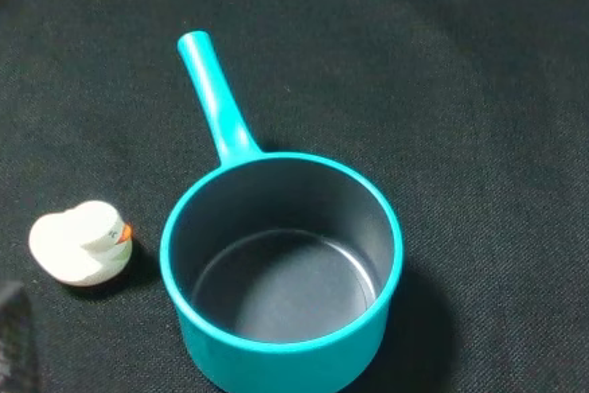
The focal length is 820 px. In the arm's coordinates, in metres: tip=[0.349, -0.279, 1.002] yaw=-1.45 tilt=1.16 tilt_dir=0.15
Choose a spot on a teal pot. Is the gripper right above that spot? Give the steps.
Teal pot: at (283, 357)
Spot straight below the gripper: below the picture
Error right in the picture ~ -0.023 m
Error up in the picture ~ 0.104 m
Picture right, in the arm's axes = (cos(yaw), sin(yaw)) = (cos(-1.45), sin(-1.45)) = (0.121, -0.993)
Picture up, in the arm's axes = (-sin(yaw), cos(yaw)) = (0.993, 0.121)
Move = error right * picture right + error up * picture up = -0.023 * (0.121, -0.993) + 0.104 * (0.993, 0.121) = (0.100, 0.035) m
New position = tip + move = (0.349, -0.279) + (0.100, 0.035) = (0.449, -0.244) m
Distance to move = sqrt(0.100**2 + 0.035**2) = 0.106 m
Lined up (within 0.02 m)? 0.106 >= 0.02, so no
